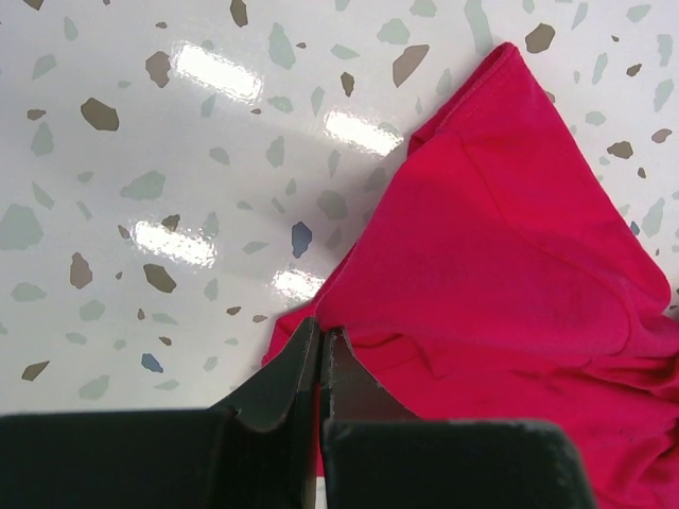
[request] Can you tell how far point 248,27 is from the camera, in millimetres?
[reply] The camera is 212 mm from point 248,27.
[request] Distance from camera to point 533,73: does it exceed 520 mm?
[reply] No.
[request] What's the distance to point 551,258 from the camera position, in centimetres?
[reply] Its depth is about 27 cm.
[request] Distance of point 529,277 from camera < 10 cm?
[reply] No.
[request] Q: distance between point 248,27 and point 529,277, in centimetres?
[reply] Estimated: 22 cm.
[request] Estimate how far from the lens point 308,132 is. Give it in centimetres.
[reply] 23 cm from the camera.
